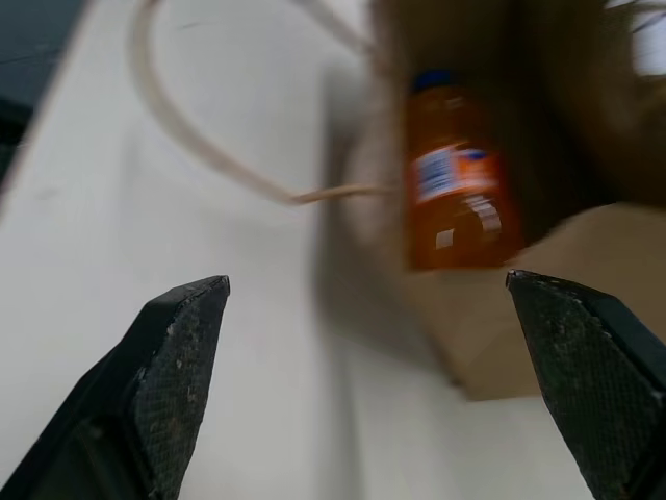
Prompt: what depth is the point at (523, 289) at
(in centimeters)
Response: 9.5

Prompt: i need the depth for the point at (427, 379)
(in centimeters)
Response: 20.7

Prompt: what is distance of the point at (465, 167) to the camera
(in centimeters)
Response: 21.2

